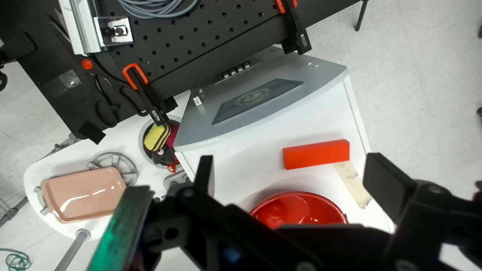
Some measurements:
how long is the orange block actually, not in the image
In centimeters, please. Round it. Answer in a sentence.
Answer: Physically, the orange block is about 9 centimeters in length.
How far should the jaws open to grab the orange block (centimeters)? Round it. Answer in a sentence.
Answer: A grasp on the orange block requires a jaw opening of about 3 centimeters.
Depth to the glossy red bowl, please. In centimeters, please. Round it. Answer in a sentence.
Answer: The depth of the glossy red bowl is 41 centimeters.
